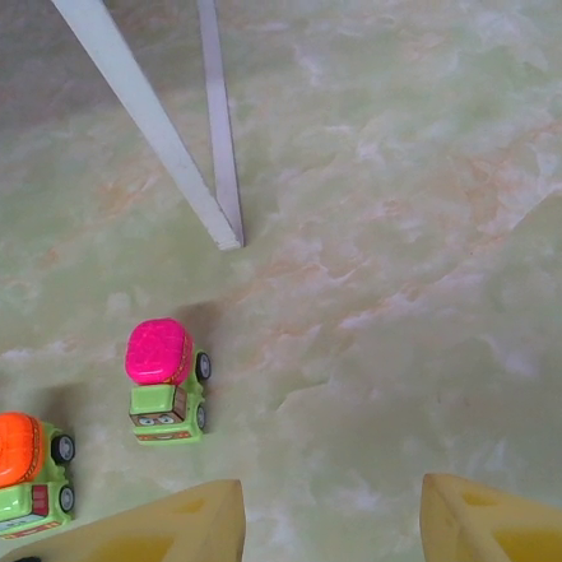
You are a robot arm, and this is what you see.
- Were the orange-topped car at column 21, row 453 and the pink-topped car at column 165, row 363 swapped, would the camera then see the pink-topped car at column 165, row 363 to the left or right of the orange-topped car at column 21, row 453?
- Left
- Would a coin placed midway between the orange-topped car at column 21, row 453 and the pink-topped car at column 165, row 363 be on the left of the pink-topped car at column 165, row 363 in the photo?
- Yes
